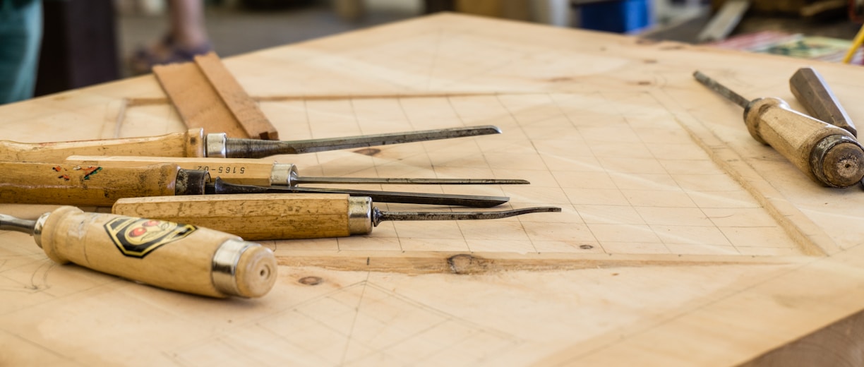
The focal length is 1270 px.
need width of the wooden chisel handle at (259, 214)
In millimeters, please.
21 millimeters
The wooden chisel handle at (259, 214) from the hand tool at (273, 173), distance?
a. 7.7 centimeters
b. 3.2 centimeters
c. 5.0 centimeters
c
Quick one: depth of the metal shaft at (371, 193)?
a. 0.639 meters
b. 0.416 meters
a
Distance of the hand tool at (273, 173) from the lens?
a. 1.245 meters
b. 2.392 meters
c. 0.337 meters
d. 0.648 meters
d
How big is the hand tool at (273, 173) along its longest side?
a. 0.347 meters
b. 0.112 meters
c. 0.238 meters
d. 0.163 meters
c
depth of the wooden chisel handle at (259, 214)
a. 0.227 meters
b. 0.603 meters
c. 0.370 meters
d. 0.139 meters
b
